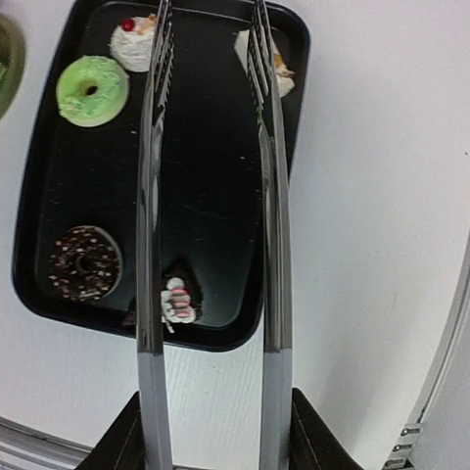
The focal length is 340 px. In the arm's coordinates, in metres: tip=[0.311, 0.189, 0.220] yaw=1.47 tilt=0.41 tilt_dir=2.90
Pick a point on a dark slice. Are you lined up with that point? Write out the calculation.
Dark slice: pixel (178, 294)
Spot straight below the gripper: (202, 277)
Gap right in the picture ≈ -0.021 m
Gap up in the picture ≈ -0.007 m
Picture right, in the arm's axes = (cos(yaw), sin(yaw)) = (cos(1.47), sin(1.47)) = (0.101, 0.995)
Picture up, in the arm's axes = (-sin(yaw), cos(yaw)) = (-0.995, 0.101)
Move = gap right × picture right + gap up × picture up = -0.021 × (0.101, 0.995) + (-0.007) × (-0.995, 0.101) = (0.005, -0.022) m
New position = tip + move = (0.311, 0.189) + (0.005, -0.022) = (0.316, 0.167) m
Distance to move = √(0.005² + (-0.022)²) = 0.023 m
Lined up (within 0.02 m)? 0.023 ≥ 0.02, so no
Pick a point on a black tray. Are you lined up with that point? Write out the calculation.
Black tray: pixel (208, 147)
Spot straight below the gripper: (202, 277)
Gap right in the picture ≈ 0.007 m
Gap up in the picture ≈ 0.122 m
Picture right, in the arm's axes = (cos(yaw), sin(yaw)) = (cos(1.47), sin(1.47)) = (0.101, 0.995)
Picture up, in the arm's axes = (-sin(yaw), cos(yaw)) = (-0.995, 0.101)
Move = gap right × picture right + gap up × picture up = 0.007 × (0.101, 0.995) + 0.122 × (-0.995, 0.101) = (-0.121, 0.019) m
New position = tip + move = (0.311, 0.189) + (-0.121, 0.019) = (0.190, 0.208) m
Distance to move = √((-0.121)² + 0.019²) = 0.122 m
Lined up (within 0.02 m)? 0.122 ≥ 0.02, so no
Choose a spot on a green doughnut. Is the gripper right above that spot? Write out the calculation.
Green doughnut: pixel (92, 90)
Spot straight below the gripper: (202, 277)
Gap right in the picture ≈ -0.101 m
Gap up in the picture ≈ 0.177 m
Picture right, in the arm's axes = (cos(yaw), sin(yaw)) = (cos(1.47), sin(1.47)) = (0.101, 0.995)
Picture up, in the arm's axes = (-sin(yaw), cos(yaw)) = (-0.995, 0.101)
Move = gap right × picture right + gap up × picture up = -0.101 × (0.101, 0.995) + 0.177 × (-0.995, 0.101) = (-0.186, -0.083) m
New position = tip + move = (0.311, 0.189) + (-0.186, -0.083) = (0.125, 0.106) m
Distance to move = √((-0.186)² + (-0.083)²) = 0.204 m
Lined up (within 0.02 m)? 0.204 ≥ 0.02, so no
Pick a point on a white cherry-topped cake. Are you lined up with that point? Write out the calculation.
White cherry-topped cake: pixel (134, 41)
Spot straight below the gripper: (202, 277)
Gap right in the picture ≈ -0.061 m
Gap up in the picture ≈ 0.218 m
Picture right, in the arm's axes = (cos(yaw), sin(yaw)) = (cos(1.47), sin(1.47)) = (0.101, 0.995)
Picture up, in the arm's axes = (-sin(yaw), cos(yaw)) = (-0.995, 0.101)
Move = gap right × picture right + gap up × picture up = -0.061 × (0.101, 0.995) + 0.218 × (-0.995, 0.101) = (-0.223, -0.039) m
New position = tip + move = (0.311, 0.189) + (-0.223, -0.039) = (0.088, 0.150) m
Distance to move = √((-0.223)² + (-0.039)²) = 0.226 m
Lined up (within 0.02 m)? 0.226 ≥ 0.02, so no
